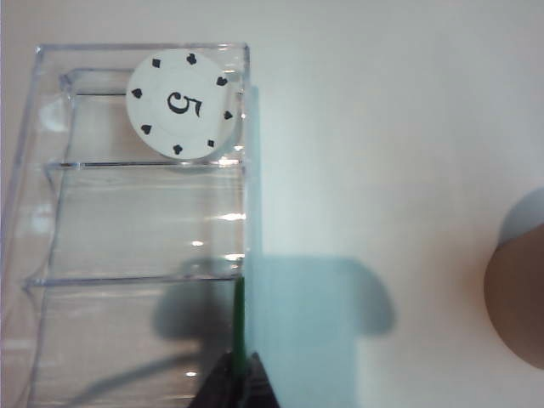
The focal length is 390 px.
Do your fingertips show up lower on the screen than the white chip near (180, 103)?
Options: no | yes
yes
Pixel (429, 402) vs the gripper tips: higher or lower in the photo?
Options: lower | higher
lower
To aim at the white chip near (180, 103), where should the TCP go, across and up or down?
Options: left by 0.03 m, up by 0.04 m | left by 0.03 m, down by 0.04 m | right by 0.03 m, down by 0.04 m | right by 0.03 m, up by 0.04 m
left by 0.03 m, up by 0.04 m
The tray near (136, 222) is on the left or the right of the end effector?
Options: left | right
left
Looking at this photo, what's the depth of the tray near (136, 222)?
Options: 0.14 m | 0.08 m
0.14 m
